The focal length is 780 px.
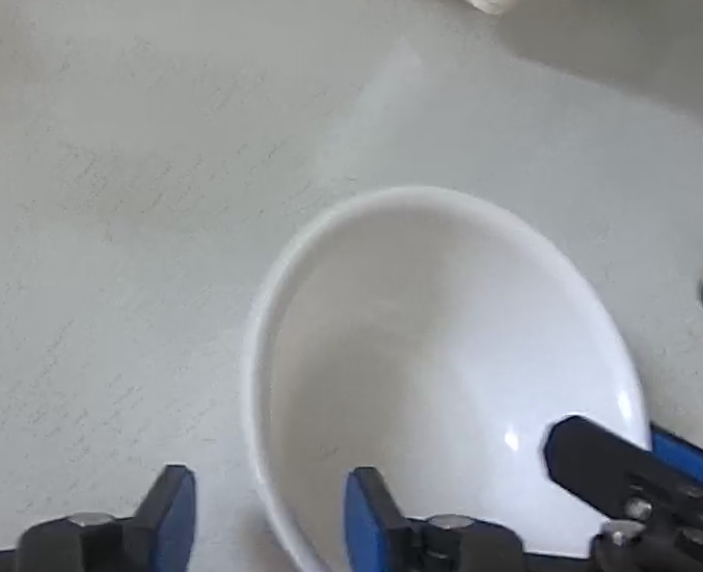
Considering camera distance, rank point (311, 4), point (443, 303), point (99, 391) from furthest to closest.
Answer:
point (311, 4) > point (443, 303) > point (99, 391)

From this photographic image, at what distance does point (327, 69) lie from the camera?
27.0 cm

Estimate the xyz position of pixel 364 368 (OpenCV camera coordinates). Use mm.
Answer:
(4, 24, 224)

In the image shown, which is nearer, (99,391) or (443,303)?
(99,391)

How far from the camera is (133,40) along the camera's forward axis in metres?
0.24

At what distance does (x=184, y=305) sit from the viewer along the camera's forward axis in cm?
21.1

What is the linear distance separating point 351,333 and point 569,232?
0.391 ft

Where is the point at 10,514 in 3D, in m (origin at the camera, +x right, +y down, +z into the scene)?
(-0.081, 0.055, 0.168)

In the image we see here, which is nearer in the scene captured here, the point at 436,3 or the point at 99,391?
the point at 99,391

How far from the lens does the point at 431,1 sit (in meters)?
0.31

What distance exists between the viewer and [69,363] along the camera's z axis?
19.0 centimetres

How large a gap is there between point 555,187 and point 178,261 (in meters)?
0.16

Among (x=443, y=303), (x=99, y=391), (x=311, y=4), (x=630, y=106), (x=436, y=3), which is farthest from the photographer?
(x=630, y=106)

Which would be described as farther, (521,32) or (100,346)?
(521,32)

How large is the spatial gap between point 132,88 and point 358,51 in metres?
0.09

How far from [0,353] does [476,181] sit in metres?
0.18

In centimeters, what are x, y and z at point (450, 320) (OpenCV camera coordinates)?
(2.9, 1.0, 22.8)

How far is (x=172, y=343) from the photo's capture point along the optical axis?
0.673 feet

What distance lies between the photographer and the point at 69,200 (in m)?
0.21

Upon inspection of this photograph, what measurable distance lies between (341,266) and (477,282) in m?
0.04

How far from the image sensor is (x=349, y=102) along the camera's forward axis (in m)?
0.27

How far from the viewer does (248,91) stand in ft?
0.82

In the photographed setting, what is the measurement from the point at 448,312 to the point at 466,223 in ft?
0.10
